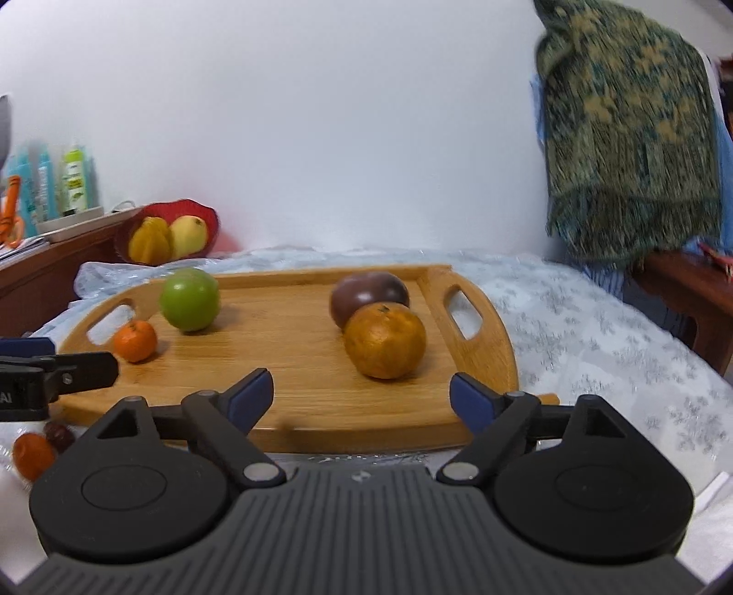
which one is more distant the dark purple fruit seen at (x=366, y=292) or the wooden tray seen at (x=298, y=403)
the dark purple fruit
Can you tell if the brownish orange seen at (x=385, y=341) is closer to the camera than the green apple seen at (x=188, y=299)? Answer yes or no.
yes
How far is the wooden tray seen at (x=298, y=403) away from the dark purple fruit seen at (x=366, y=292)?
101 mm
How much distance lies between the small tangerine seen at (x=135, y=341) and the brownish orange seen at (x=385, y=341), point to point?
203 mm
